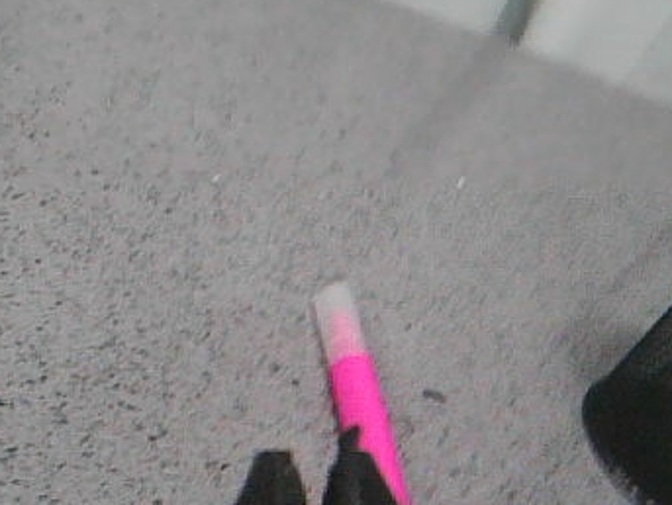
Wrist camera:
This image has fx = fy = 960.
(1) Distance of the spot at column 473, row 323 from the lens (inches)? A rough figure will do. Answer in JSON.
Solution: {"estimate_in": 16}
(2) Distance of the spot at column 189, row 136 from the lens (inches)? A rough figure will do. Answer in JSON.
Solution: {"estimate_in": 16}
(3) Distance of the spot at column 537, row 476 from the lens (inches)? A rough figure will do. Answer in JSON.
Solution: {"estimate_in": 13}
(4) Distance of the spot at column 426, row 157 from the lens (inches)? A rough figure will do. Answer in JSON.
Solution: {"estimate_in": 19}
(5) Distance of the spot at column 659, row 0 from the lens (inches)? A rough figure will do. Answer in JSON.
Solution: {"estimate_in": 25}
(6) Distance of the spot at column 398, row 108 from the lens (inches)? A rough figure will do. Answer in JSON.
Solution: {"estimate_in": 20}
